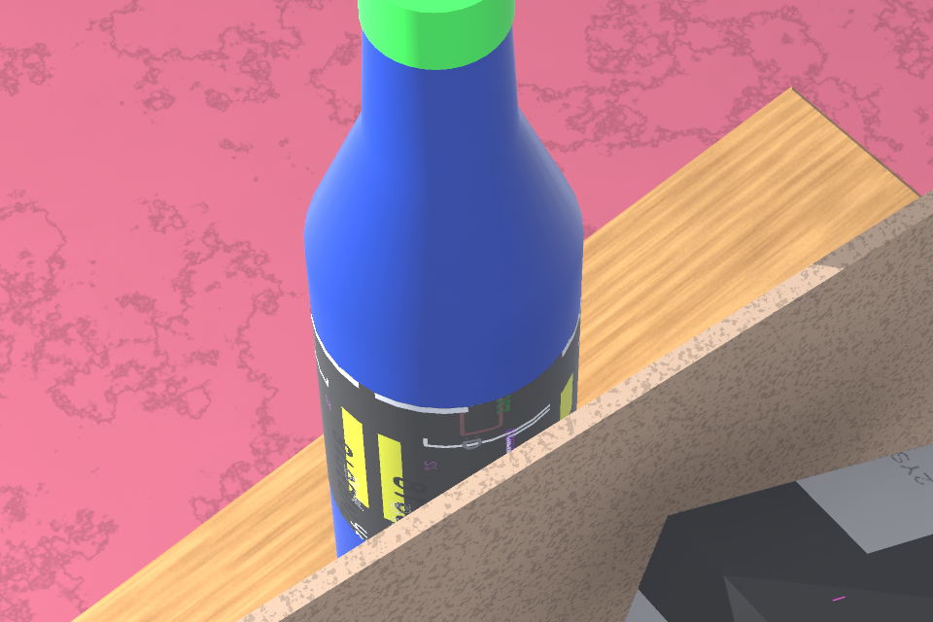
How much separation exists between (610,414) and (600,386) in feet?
0.66

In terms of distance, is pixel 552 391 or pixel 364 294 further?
pixel 552 391

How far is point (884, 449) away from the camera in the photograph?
643 millimetres

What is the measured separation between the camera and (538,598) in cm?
58.1

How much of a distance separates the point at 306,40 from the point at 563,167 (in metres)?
0.21

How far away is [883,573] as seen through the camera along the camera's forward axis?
55.4cm

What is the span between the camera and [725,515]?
0.56m

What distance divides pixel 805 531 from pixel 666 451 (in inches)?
1.27

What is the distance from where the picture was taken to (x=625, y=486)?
56.7 centimetres

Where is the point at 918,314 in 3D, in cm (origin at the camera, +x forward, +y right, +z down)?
(59.6, 9.6, 0.1)

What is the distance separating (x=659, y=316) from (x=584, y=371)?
1.06 inches

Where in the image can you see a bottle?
(438, 267)

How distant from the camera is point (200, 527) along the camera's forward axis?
2.360 ft

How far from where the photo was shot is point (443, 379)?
592 millimetres

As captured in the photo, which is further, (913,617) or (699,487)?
(699,487)

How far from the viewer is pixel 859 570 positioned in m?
0.55

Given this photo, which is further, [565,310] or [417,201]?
[565,310]

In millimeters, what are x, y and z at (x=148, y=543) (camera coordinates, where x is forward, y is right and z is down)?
(1786, -203, 149)
